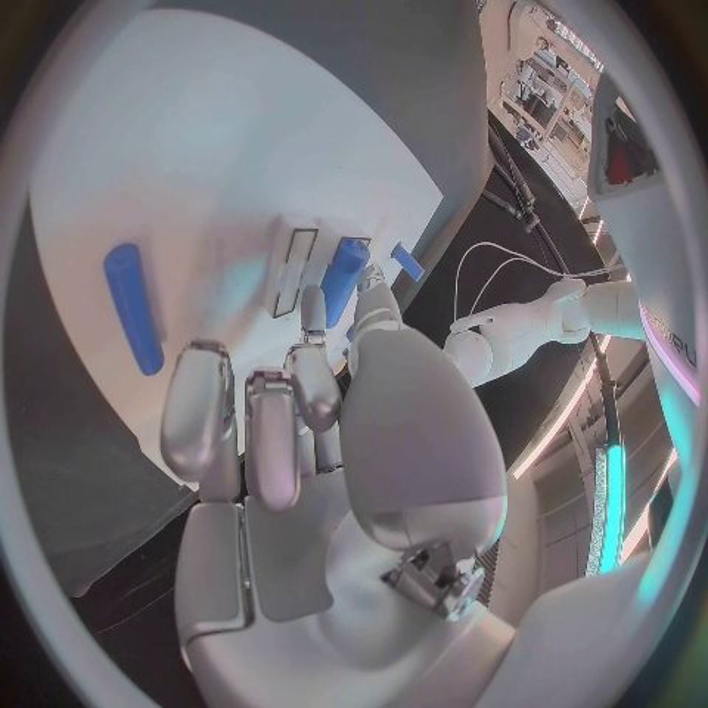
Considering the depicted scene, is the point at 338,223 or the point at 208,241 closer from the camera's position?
the point at 208,241

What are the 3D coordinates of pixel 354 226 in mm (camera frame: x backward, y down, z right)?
(-151, -83, 6)

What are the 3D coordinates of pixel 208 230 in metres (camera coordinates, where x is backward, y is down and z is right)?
(-0.069, -0.043, -0.061)

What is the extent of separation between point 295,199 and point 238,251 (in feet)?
0.125

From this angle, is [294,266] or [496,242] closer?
[294,266]

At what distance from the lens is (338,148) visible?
0.090 m

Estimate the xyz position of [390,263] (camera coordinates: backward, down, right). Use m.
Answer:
(-0.261, -0.100, 0.059)

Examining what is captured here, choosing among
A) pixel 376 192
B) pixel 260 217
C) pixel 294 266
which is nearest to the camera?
pixel 260 217

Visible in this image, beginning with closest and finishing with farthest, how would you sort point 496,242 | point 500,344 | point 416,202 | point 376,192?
point 376,192
point 416,202
point 500,344
point 496,242

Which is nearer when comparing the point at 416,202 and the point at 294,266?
the point at 294,266

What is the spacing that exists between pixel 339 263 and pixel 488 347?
0.304m

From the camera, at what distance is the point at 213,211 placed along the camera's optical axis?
0.066 metres

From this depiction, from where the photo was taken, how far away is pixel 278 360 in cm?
19.5

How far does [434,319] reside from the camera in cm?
74.0

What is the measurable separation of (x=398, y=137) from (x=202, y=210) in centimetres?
13.9

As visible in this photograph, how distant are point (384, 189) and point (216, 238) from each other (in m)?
0.134

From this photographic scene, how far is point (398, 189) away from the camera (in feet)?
0.529

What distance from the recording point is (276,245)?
104 mm

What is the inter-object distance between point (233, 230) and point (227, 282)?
2.5 cm

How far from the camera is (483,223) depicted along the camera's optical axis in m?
0.531

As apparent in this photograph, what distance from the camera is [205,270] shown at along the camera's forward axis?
8.0 centimetres

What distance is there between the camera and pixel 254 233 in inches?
3.55

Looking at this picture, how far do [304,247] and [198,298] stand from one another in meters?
0.063
